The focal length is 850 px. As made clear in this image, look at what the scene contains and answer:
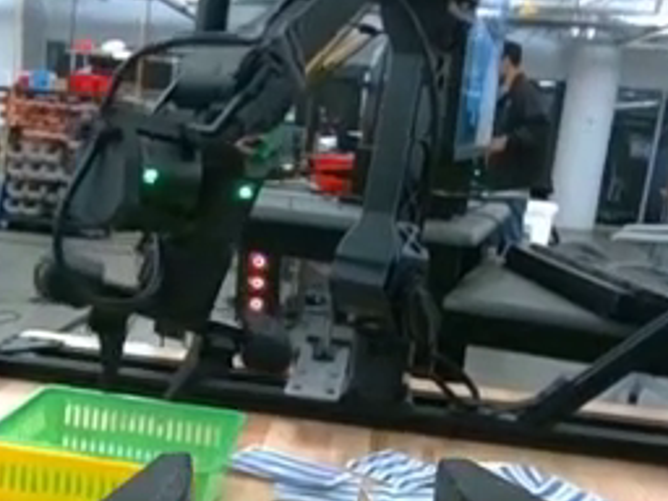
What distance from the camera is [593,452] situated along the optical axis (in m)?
0.740

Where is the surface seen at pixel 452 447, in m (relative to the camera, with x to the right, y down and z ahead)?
(0.096, 0.163, 0.697)

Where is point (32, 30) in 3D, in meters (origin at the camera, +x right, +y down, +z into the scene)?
(-1.792, -1.302, 4.977)

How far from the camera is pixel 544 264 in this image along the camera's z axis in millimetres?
1221

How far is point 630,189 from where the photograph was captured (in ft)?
16.494

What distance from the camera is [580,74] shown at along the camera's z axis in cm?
501.0

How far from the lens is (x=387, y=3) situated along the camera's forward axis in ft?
2.252

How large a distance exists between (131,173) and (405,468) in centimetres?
30.5

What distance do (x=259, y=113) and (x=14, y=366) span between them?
375 millimetres

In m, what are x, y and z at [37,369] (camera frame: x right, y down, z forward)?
(-0.279, 0.111, 0.762)

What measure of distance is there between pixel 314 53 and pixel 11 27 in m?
4.883

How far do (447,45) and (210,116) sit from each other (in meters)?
0.258

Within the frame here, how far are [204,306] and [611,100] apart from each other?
481.6cm

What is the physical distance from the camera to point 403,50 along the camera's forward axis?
0.718m

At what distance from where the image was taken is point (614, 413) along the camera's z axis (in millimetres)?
796

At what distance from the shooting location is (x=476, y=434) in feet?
2.455

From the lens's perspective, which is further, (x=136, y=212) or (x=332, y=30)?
(x=332, y=30)

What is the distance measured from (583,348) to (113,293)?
678 millimetres

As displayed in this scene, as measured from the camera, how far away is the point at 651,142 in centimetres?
496.8
